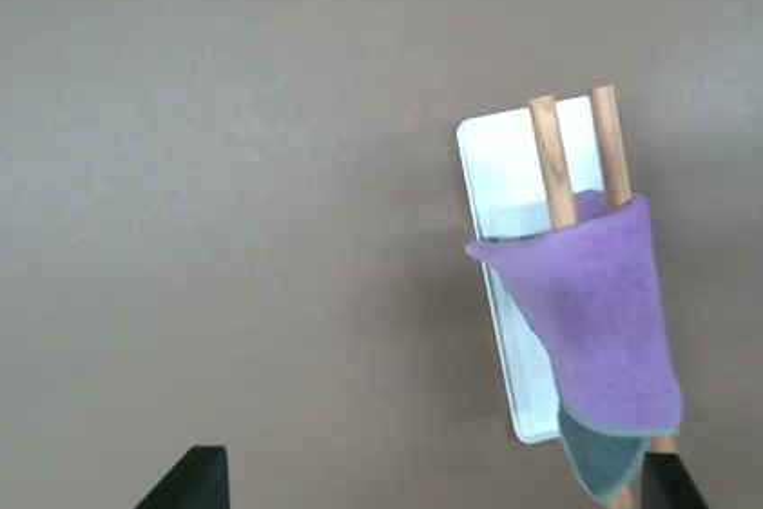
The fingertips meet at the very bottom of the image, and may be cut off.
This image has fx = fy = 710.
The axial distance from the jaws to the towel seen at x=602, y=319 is 223 mm.
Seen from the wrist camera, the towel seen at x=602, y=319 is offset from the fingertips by 76 mm to the right.
